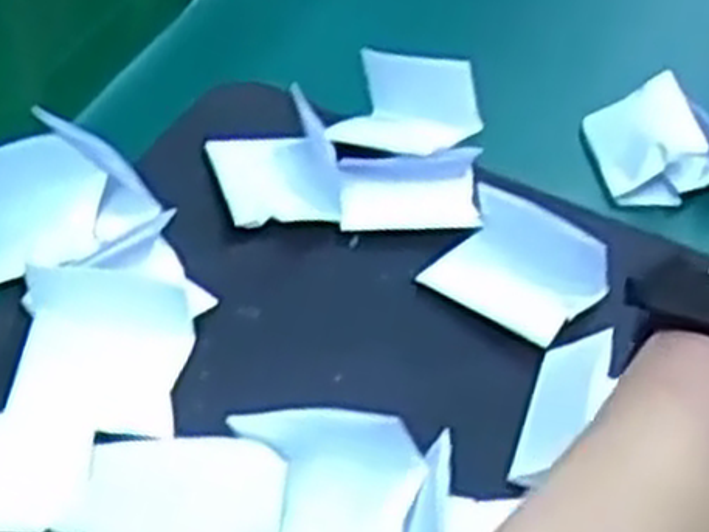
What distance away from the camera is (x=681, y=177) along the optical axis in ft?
1.771

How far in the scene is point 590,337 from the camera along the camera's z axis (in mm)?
443

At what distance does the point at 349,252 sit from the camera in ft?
1.616

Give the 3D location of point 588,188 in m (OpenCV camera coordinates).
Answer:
(0.103, -0.034, 0.541)

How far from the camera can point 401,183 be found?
506 millimetres

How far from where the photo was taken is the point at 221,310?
0.448 m

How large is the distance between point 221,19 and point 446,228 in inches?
8.56

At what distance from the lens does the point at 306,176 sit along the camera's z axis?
0.508 metres

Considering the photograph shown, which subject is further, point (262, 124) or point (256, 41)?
point (256, 41)

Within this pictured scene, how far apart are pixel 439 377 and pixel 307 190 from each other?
0.330 ft

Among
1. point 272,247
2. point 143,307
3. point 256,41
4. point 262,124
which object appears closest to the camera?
point 143,307

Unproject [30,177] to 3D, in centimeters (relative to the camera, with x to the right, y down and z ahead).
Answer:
(-12.4, -3.4, 45.5)

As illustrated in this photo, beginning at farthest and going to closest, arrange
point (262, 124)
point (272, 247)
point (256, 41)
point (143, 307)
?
point (256, 41) → point (262, 124) → point (272, 247) → point (143, 307)

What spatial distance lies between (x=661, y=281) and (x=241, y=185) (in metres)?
0.228

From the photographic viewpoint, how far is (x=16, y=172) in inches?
17.90

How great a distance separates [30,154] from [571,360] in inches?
8.56

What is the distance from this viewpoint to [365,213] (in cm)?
49.5

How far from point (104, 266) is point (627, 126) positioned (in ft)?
0.824

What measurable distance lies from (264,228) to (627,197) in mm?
163

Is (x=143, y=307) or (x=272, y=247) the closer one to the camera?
(x=143, y=307)

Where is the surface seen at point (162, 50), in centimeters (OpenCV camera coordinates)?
(-10.4, -11.7, 64.7)

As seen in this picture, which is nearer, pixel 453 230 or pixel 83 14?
pixel 453 230

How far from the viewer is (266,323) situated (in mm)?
452
